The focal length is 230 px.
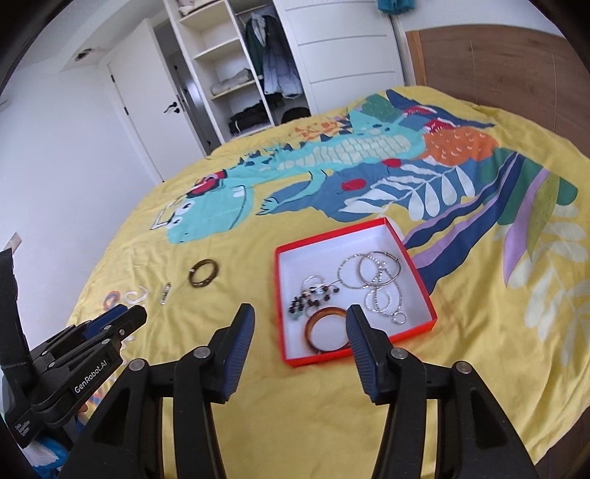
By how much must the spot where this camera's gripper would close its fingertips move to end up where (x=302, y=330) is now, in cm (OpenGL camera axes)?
(0.2, -7.9, -18.9)

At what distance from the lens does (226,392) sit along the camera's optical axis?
6.2 centimetres

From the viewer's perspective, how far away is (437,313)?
267 millimetres

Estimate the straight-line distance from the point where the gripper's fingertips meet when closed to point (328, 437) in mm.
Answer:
198

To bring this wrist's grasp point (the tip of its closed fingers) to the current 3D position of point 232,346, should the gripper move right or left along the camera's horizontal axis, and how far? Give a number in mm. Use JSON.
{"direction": "left", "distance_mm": 27}

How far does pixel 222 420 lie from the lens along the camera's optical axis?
0.789ft

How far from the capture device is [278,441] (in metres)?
0.208

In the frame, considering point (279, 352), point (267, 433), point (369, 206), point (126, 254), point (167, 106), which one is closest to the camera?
point (267, 433)

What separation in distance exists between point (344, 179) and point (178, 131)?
178.6 cm

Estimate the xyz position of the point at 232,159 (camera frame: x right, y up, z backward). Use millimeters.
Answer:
(-308, 420, -944)

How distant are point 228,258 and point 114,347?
1.212ft

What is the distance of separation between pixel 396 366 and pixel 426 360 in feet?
0.742

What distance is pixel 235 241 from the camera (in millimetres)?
514

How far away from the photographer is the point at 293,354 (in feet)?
0.964

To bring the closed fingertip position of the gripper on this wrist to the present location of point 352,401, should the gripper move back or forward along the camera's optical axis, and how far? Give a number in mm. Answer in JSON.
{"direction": "forward", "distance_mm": 97}

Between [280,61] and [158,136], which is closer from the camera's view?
[280,61]

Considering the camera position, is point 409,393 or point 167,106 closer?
point 409,393

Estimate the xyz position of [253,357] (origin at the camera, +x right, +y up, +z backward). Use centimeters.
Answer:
(-6.9, -15.5, -30.5)

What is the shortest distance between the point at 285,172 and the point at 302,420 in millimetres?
644

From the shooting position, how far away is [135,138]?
1.726 m

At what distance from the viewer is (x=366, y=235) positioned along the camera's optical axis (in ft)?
1.297

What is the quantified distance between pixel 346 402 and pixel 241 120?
179.8 cm

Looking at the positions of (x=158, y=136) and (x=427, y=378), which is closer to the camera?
(x=427, y=378)

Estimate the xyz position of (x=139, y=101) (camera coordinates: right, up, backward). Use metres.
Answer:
(-1.522, 1.427, -1.388)

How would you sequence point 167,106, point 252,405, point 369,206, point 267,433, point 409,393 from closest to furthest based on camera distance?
1. point 409,393
2. point 267,433
3. point 252,405
4. point 369,206
5. point 167,106

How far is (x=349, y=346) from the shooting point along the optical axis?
0.275 metres

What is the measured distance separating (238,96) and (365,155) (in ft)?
5.107
